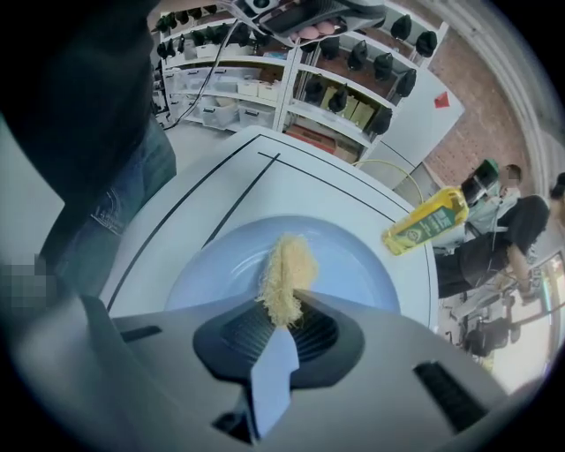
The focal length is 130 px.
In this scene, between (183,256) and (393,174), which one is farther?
(393,174)

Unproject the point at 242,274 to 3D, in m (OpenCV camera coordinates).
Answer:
(-0.041, 0.054, 0.132)

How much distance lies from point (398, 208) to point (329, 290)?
11.85 inches

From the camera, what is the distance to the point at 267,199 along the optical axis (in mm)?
203

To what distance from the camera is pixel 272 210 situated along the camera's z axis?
0.194 metres

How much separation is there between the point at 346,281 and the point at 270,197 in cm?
16.1

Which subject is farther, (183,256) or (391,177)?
(391,177)

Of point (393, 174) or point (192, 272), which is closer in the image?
point (192, 272)

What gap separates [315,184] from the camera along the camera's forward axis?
0.242 meters

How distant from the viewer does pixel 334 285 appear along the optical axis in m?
0.147

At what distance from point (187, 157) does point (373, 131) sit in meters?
2.009

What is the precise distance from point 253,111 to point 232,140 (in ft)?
5.025

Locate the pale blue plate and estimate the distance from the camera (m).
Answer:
[354, 265], 0.159 m

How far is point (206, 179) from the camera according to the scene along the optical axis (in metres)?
0.199

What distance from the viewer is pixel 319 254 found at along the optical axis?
0.160m

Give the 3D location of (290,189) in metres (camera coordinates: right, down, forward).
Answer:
(0.016, -0.057, 0.223)

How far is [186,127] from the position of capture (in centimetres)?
161.2

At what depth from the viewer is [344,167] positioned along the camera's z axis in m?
0.302
